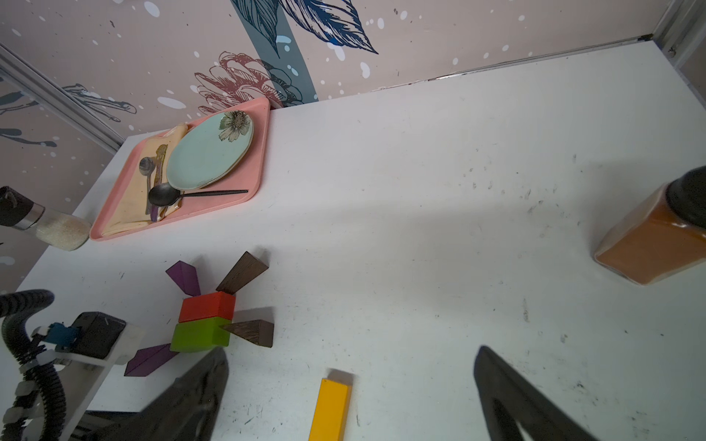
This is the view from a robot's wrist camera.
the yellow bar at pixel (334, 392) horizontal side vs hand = left
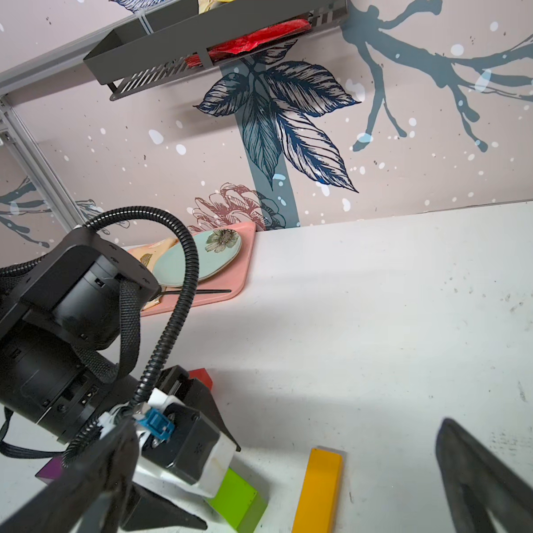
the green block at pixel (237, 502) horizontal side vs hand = left
